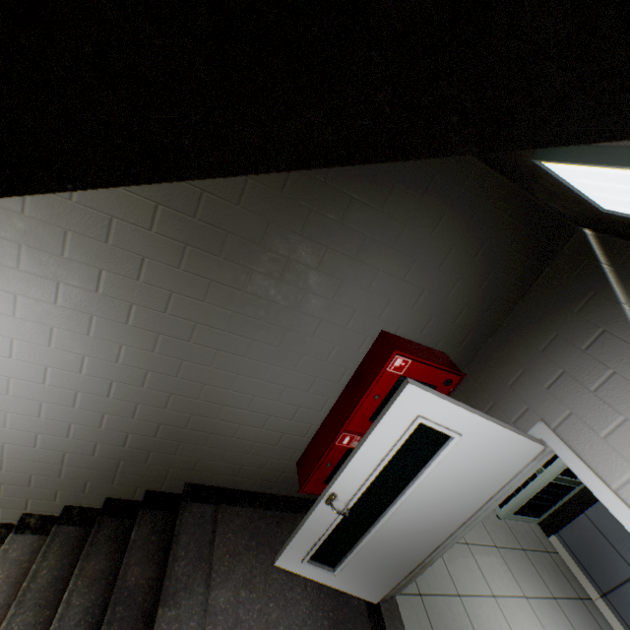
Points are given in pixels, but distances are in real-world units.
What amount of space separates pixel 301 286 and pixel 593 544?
5.22m

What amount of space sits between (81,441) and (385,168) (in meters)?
2.99

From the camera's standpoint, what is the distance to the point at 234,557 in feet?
8.43

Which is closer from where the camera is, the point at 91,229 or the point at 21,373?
the point at 91,229

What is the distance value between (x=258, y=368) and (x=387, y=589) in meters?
2.18

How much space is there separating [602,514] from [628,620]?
104cm

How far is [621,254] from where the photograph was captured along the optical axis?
76.9 inches

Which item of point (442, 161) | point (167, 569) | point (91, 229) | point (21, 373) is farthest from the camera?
point (167, 569)

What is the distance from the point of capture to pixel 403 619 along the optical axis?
2742mm

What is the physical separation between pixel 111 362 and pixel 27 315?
0.55 metres

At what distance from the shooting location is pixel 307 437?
287 cm

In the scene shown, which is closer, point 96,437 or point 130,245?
point 130,245

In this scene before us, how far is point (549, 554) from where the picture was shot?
4.23 metres

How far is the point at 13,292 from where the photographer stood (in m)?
1.86

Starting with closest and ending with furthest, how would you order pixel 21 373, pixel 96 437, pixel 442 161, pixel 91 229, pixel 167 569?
pixel 91 229 → pixel 442 161 → pixel 21 373 → pixel 167 569 → pixel 96 437

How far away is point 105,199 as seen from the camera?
170 cm

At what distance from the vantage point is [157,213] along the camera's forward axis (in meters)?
1.77

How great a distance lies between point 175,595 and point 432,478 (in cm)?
198

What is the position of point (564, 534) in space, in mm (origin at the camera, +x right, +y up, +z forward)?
(3457, -3034, 4363)

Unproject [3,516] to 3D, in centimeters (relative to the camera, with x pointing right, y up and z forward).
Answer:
(-272, -176, 275)

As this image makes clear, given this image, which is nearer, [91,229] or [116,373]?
[91,229]

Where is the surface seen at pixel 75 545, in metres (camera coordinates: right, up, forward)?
(-1.98, -1.91, 2.60)

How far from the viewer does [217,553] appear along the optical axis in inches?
99.9
